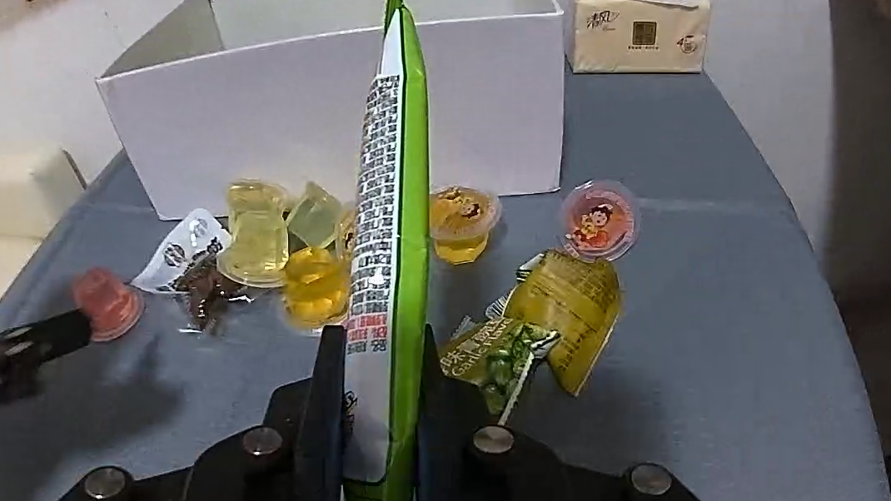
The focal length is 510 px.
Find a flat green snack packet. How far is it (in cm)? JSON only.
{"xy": [394, 235], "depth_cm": 10.3}
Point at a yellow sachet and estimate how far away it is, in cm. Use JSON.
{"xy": [572, 300], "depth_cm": 21.2}
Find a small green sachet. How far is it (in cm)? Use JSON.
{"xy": [497, 349], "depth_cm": 20.0}
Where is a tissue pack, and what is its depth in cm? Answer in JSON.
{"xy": [634, 30], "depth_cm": 39.3}
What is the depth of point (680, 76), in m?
0.410
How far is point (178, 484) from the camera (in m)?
0.070
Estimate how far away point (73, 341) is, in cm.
20.4
